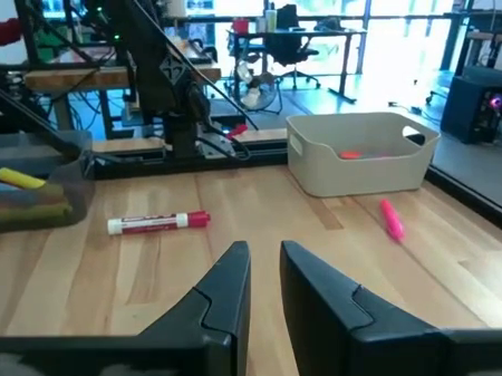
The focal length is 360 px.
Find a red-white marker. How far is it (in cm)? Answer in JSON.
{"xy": [195, 219], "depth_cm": 44.0}
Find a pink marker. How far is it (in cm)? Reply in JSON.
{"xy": [396, 230], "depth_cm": 42.2}
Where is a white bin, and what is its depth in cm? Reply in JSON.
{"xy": [388, 171], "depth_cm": 50.0}
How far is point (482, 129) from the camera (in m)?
3.024
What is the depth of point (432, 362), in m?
0.040
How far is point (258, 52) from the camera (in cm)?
373.5
